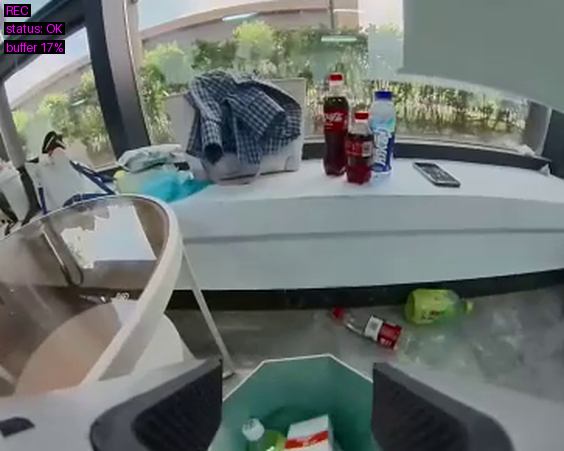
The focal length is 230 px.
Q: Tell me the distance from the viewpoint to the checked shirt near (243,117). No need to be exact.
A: The depth is 51 centimetres.
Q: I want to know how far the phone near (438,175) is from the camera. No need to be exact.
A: I'd estimate 55 centimetres.
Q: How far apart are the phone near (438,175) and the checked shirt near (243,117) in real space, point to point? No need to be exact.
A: About 51 centimetres.
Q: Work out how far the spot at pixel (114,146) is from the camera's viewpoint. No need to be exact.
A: It's about 68 centimetres away.
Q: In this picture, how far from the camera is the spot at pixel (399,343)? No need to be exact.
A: I'd say 57 centimetres.
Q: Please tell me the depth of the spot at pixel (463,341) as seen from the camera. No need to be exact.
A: 53 centimetres or so.
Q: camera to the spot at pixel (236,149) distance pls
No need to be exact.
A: I'd estimate 53 centimetres.
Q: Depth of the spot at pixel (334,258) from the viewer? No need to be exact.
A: I'd estimate 58 centimetres.
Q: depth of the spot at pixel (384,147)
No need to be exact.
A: 52 centimetres.
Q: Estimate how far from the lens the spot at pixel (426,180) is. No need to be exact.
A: Its depth is about 54 centimetres.
